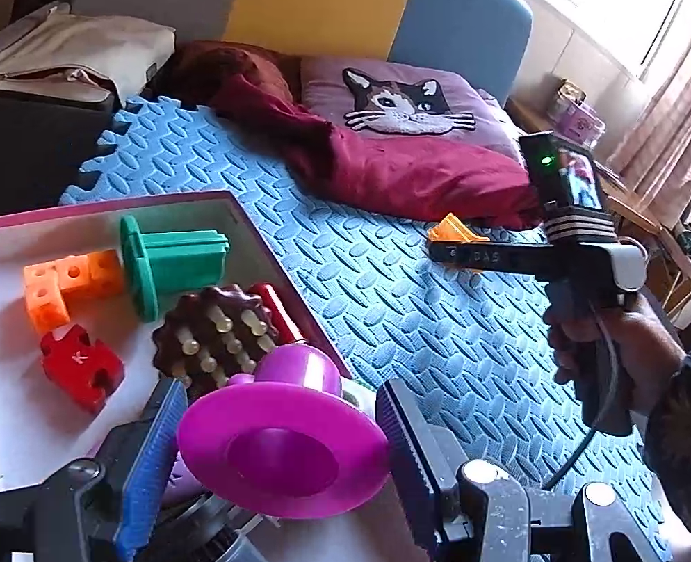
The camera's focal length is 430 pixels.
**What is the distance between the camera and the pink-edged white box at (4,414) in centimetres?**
15.3 cm

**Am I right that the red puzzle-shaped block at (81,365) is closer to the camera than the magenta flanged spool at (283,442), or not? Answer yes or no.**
no

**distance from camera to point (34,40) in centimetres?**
48.1 cm

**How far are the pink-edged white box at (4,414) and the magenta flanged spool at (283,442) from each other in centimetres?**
15.5 cm

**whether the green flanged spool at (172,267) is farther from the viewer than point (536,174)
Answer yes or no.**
no

